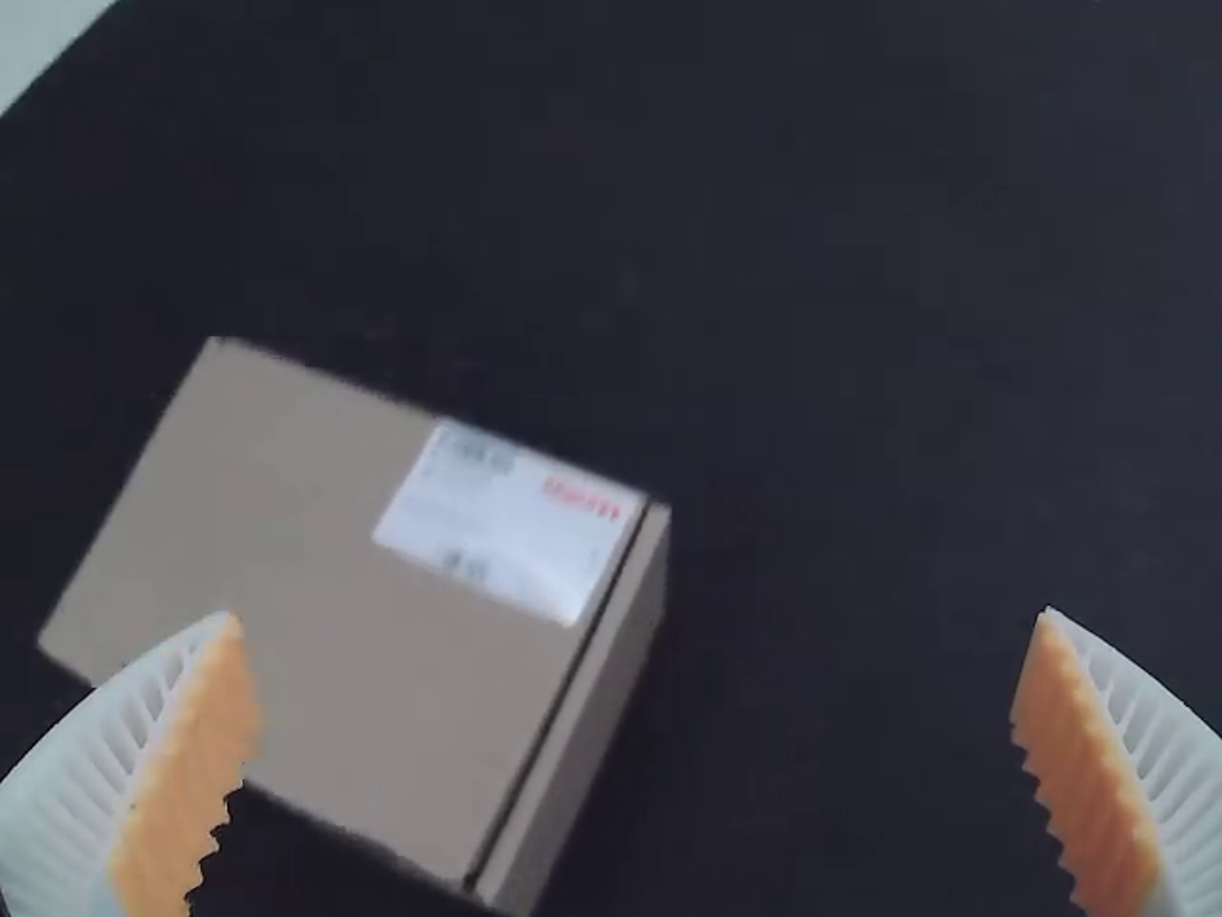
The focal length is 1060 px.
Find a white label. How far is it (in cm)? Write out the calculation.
Pixel: (524, 526)
Edge pixels: (407, 480), (607, 561)
Apparent size = √((607 - 407)² + (561 - 480)²) = 216 px
Physical size ≈ 6.8 cm
Distance = focal length × physical size / apparent size = 1060 × 6.8 / 216 = 33.4 cm
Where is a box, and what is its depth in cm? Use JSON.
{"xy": [443, 591], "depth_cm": 30.7}
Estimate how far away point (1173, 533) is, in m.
0.41
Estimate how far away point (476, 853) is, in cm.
27.5
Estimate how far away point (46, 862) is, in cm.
8.4
